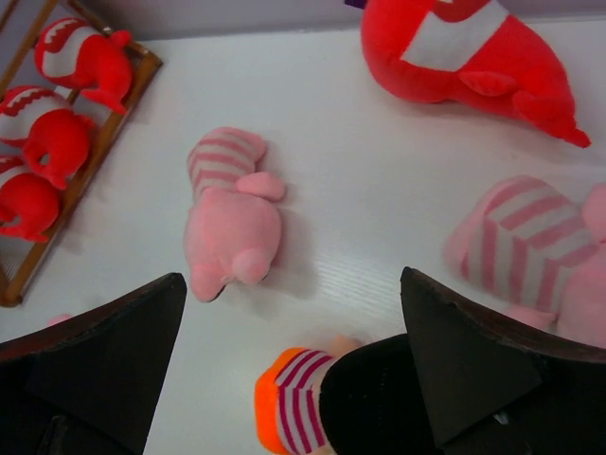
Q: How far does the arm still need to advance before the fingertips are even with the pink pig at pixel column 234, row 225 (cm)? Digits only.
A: 15.3
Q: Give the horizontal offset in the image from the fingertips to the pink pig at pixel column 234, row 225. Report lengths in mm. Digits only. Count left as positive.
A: 62
